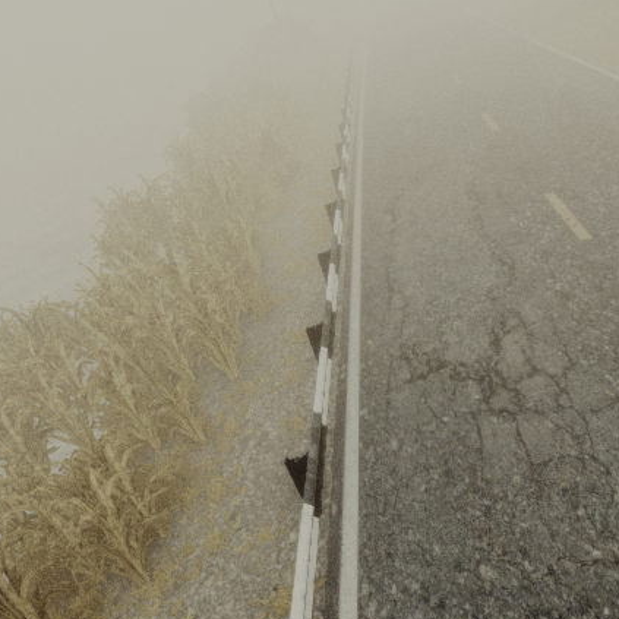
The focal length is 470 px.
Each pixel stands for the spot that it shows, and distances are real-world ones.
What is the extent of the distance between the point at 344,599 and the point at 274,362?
369 cm

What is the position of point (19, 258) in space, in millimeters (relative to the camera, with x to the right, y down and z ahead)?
(-10813, -1949, 16976)

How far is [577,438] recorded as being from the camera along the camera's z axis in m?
4.82

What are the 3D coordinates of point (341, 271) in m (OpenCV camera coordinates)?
(0.60, -0.76, 9.03)

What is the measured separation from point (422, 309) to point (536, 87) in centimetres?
1083

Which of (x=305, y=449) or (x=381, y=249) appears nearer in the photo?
(x=305, y=449)

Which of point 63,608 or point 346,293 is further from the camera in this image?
point 346,293

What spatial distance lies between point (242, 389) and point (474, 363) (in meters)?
3.29

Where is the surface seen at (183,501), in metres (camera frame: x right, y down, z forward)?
(-1.56, 2.33, 5.88)

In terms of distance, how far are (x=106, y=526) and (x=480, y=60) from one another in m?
20.5

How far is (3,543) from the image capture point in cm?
408

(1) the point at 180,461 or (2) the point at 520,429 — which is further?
(1) the point at 180,461

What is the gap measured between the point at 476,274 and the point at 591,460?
342 centimetres

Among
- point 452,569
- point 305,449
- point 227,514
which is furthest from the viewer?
point 305,449

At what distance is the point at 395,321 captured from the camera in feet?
23.4

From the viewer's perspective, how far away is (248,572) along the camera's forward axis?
4960 mm

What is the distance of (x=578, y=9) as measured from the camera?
68.2ft

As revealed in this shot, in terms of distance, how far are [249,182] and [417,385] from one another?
9.42 m

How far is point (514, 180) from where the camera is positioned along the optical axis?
31.1 ft

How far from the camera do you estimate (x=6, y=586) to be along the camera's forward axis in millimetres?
3878

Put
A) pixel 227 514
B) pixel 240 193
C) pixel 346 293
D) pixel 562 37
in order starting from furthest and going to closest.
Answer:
pixel 562 37
pixel 240 193
pixel 346 293
pixel 227 514

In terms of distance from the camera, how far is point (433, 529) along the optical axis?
458 cm
